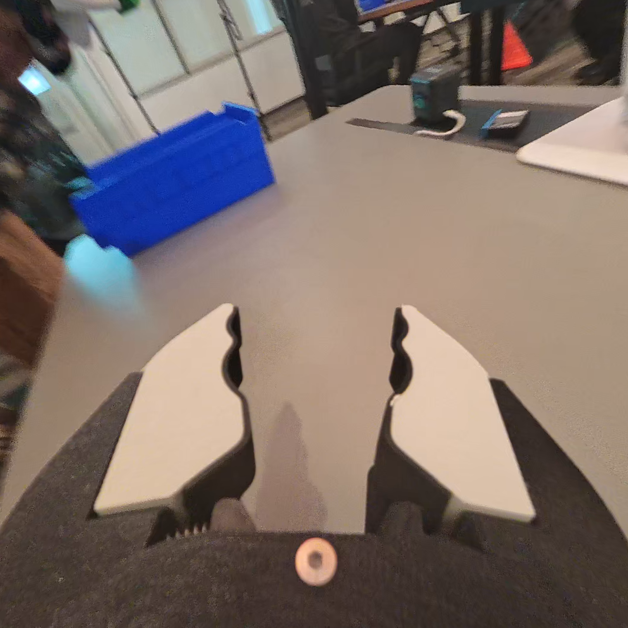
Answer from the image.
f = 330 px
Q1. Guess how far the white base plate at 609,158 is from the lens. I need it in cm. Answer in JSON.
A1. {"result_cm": 30.9}

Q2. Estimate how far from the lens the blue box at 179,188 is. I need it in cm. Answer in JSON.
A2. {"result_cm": 49.5}

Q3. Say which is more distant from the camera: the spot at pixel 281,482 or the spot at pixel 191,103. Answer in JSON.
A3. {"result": "spot at pixel 191,103"}

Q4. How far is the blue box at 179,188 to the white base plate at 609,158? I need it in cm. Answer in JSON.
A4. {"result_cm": 50.2}

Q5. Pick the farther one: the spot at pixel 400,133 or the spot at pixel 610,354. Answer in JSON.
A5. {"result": "spot at pixel 400,133"}

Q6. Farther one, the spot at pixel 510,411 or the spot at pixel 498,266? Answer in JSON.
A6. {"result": "spot at pixel 498,266"}

